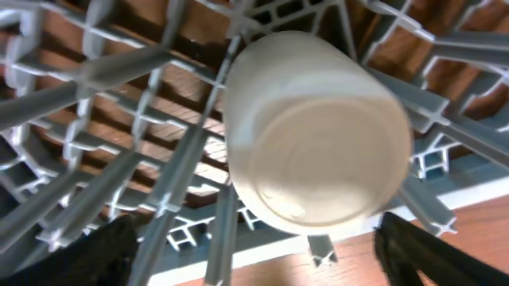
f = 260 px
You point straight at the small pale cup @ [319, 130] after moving 0.9 inches right and 1.6 inches up.
